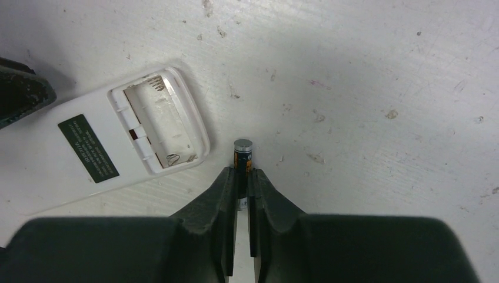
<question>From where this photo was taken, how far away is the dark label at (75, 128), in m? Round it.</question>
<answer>0.14 metres</answer>
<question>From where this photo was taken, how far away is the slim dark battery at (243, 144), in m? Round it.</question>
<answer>0.14 metres</answer>
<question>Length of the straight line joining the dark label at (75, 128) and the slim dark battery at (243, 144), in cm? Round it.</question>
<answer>9 centimetres</answer>
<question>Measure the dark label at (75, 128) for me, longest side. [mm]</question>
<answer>37 millimetres</answer>
